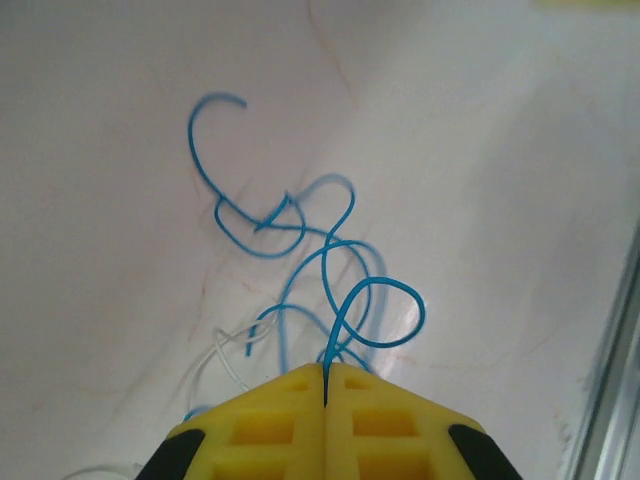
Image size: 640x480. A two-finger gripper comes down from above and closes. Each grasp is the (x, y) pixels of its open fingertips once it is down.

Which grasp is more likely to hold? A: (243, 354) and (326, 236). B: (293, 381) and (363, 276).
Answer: B

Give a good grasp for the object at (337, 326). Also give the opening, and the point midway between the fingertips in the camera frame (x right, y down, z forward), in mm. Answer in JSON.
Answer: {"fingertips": [[305, 307], [352, 343]], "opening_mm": 29, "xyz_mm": [4, 41, 187]}

